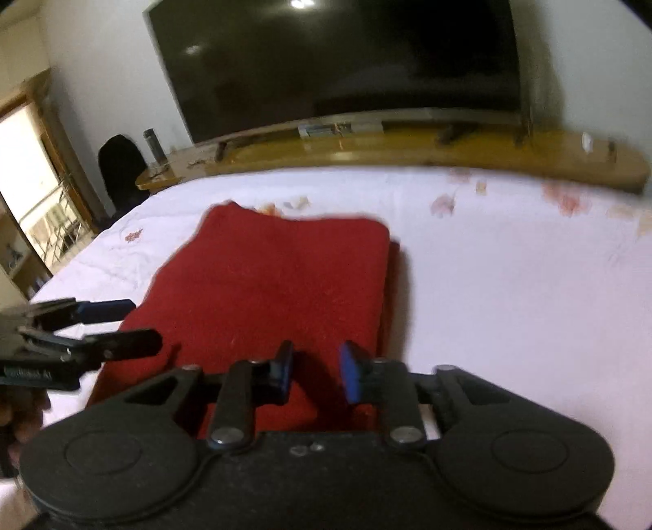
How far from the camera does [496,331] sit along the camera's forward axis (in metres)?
0.203

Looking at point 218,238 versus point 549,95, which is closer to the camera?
point 218,238

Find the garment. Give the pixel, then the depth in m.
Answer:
(277, 277), 0.245 m

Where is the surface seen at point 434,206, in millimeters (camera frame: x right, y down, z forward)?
(136, -88, 343)

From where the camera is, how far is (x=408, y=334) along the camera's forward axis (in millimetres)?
222

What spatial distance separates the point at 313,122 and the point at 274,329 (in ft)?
2.799

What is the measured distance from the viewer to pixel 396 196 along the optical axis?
1.237ft

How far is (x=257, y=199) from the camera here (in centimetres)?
45.3

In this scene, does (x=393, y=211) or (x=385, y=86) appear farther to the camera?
(x=385, y=86)

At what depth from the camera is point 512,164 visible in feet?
1.862

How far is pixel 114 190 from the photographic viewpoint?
182.4 cm

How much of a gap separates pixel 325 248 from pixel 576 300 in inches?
9.28

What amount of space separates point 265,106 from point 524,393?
3.379 feet

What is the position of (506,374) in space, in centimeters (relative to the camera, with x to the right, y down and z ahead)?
(12.9, 6.6, 17.6)

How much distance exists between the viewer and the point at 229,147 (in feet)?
3.613

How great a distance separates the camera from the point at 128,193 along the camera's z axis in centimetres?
180.3

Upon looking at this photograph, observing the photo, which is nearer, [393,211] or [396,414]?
[396,414]

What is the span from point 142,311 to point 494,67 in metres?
0.861
